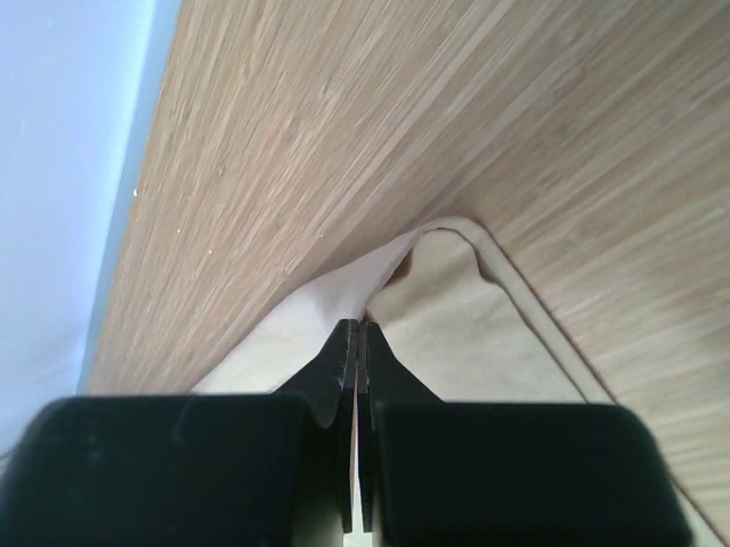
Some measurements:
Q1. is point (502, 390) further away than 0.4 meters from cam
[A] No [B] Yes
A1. [A] No

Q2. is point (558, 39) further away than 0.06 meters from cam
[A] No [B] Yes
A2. [B] Yes

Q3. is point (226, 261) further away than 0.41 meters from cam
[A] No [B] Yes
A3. [A] No

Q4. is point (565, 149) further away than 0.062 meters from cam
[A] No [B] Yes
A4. [B] Yes

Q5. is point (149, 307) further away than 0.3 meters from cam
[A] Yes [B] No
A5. [A] Yes

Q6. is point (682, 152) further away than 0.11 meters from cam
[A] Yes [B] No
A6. [A] Yes

